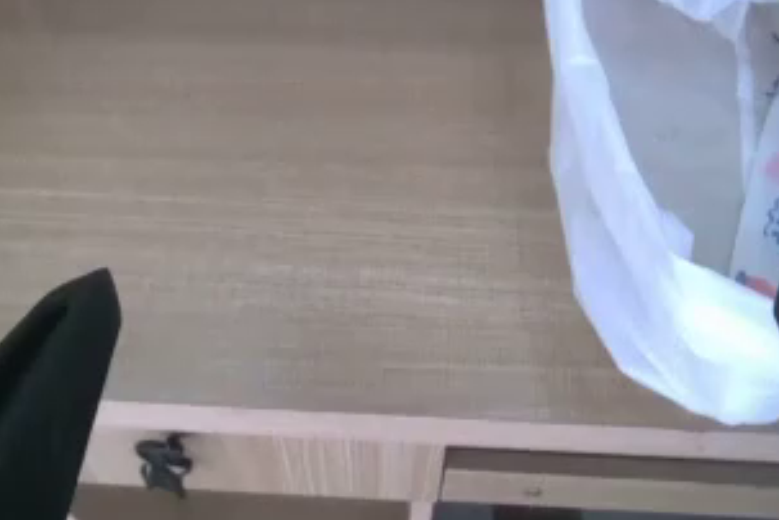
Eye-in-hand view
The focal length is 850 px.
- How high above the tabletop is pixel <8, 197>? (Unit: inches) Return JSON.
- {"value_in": 0.0}
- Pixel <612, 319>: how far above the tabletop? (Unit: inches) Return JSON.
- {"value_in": 1.8}
